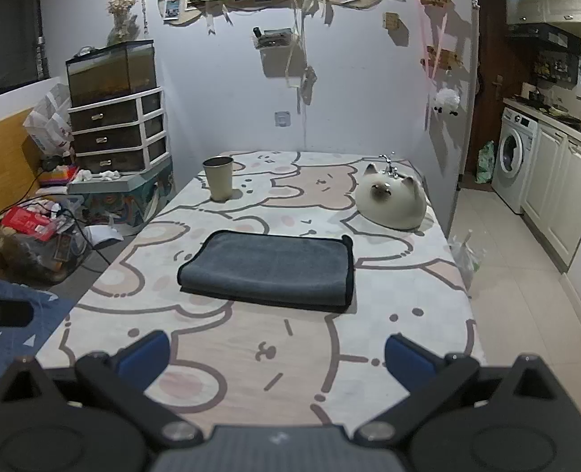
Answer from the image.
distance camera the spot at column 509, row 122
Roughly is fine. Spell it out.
two hundred forty-one centimetres
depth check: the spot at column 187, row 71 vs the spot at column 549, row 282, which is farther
the spot at column 549, row 282
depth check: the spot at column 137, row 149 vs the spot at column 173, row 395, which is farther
the spot at column 137, row 149
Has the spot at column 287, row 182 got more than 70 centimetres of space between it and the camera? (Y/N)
Y
